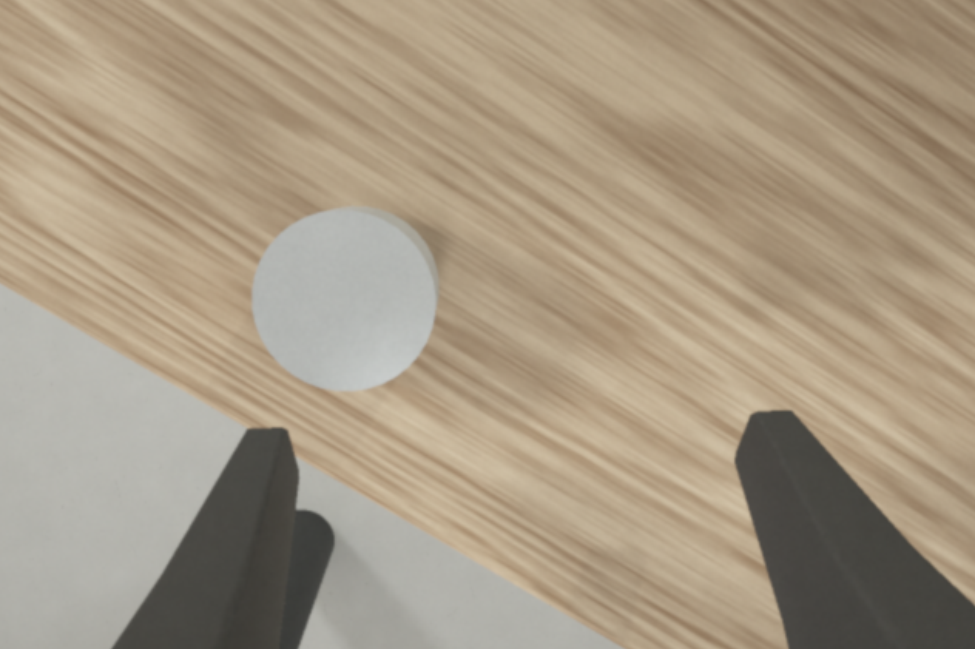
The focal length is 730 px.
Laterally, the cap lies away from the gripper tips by 2.8 centimetres left.
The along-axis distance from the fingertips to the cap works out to 1.9 centimetres.
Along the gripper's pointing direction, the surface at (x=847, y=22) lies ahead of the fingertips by 5.6 centimetres.
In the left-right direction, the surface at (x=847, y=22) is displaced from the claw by 6.2 centimetres right.
